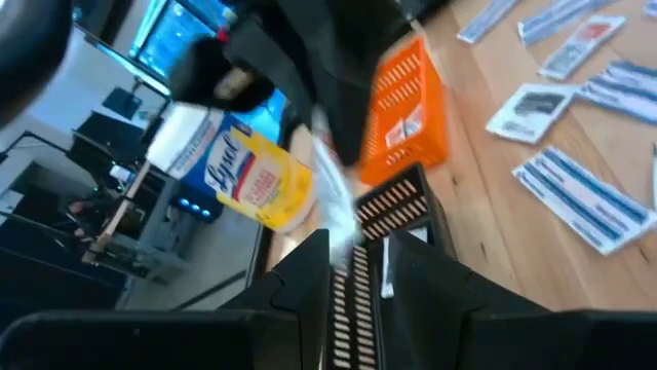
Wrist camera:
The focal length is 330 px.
(1) When the gripper slides sideways to push the small white packet located at (520,122), which side of the gripper trails, left or right, from the camera's view?
Solution: left
(2) Is the narrow printed strip packet located at (610,220) closest to the right or left edge of the photo?
Solution: right
(3) In the picture, is moving to the narrow printed strip packet located at (610,220) from the centre a move away from or towards the left edge?
Solution: away from
(4) Would the small white packet located at (520,122) survive a crop that discards everything to the right of the gripper?
Solution: no
